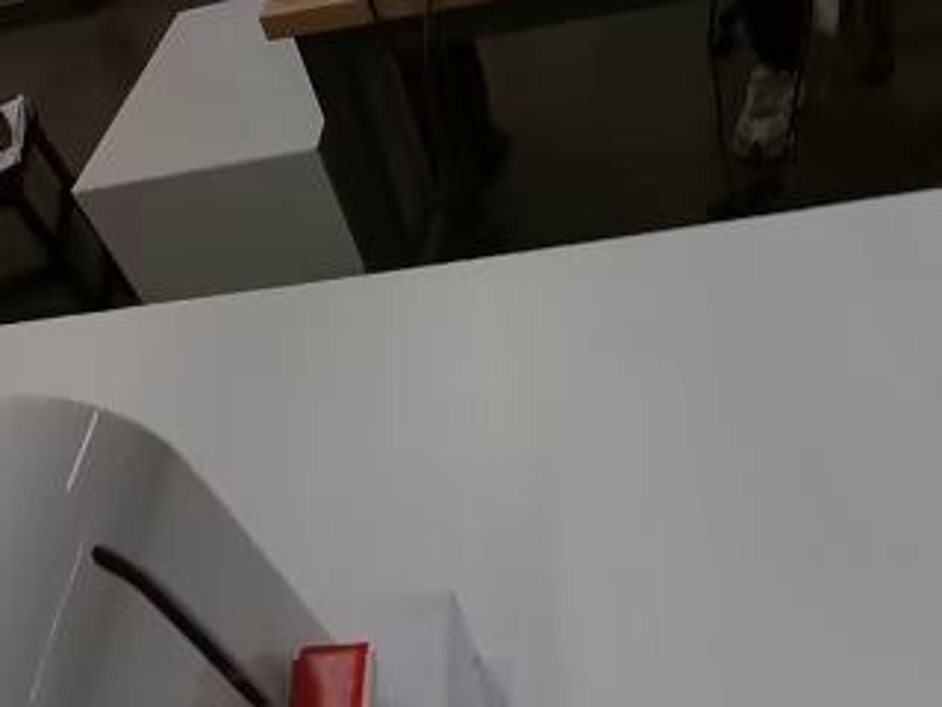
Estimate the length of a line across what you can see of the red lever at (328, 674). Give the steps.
Actual size ≈ 2.1 cm
Endpoints: (292, 674), (369, 674)
Size in pixels = 369 − 292 = 77 px
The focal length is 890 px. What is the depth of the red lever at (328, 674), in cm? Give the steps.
Depth = focal length × actual size / size in pixels = 890 × 2.1 / 77 = 24.3 cm
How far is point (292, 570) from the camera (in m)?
0.432
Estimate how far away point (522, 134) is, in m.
2.087
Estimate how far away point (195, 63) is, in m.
1.517
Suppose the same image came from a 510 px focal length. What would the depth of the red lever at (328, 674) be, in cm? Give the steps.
Depth = focal length × actual size / size in pixels = 510 × 2.1 / 77 = 13.9 cm
